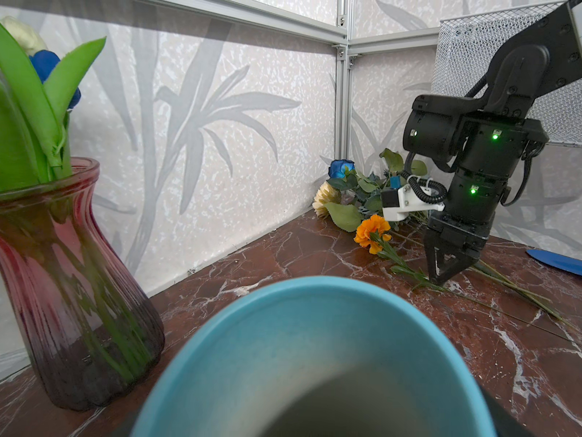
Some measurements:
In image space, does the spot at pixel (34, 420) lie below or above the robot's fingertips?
In the picture, the spot at pixel (34, 420) is below the robot's fingertips.

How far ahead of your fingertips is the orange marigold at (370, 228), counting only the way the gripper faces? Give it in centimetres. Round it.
Looks like 35 centimeters.

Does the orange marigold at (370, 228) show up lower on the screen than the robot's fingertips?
No.

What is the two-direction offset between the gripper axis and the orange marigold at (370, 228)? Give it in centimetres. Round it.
Move the gripper 10 centimeters to the right and 14 centimeters down.

